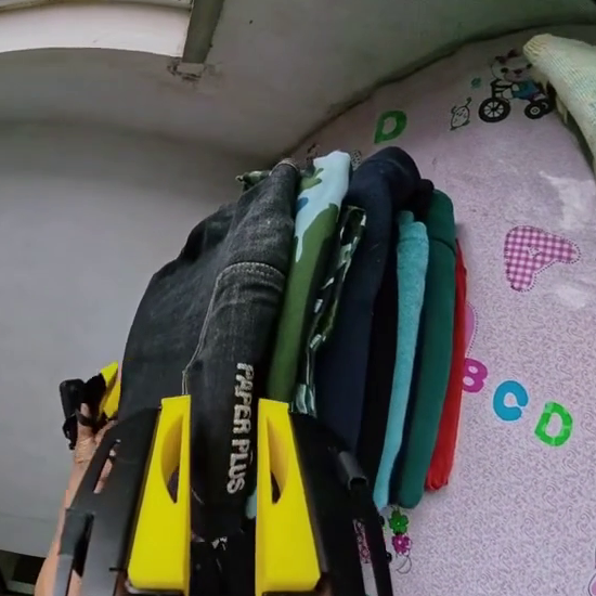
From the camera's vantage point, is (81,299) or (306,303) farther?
(81,299)

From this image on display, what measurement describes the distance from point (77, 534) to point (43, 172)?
3.444 feet

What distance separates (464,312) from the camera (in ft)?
0.936

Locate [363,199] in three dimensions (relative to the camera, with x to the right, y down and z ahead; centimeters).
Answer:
(4.5, -6.6, 20.6)

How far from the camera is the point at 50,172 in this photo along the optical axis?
2.292 ft

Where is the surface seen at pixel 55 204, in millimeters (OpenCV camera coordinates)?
(-677, -338, 713)

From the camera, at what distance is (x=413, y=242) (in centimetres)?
24.3

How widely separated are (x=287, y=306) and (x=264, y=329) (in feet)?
0.056

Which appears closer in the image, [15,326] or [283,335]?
[283,335]

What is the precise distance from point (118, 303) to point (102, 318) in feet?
0.220

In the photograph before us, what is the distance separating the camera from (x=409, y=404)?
23.5 cm

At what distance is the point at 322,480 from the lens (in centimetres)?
7.4

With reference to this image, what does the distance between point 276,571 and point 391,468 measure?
7.66 inches

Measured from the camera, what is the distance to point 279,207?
170mm

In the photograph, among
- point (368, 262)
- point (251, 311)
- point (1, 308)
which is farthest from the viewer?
point (1, 308)

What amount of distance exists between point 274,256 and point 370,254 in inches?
2.67

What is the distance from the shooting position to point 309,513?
0.206ft

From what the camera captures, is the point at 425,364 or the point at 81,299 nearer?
the point at 425,364

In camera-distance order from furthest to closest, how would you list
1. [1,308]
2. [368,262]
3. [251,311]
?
[1,308], [368,262], [251,311]

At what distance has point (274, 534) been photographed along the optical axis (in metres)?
0.055

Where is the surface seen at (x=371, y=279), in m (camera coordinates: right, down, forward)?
(0.044, -0.012, 0.186)

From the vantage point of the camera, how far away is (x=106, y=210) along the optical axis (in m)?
0.782

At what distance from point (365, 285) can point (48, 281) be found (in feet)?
3.057
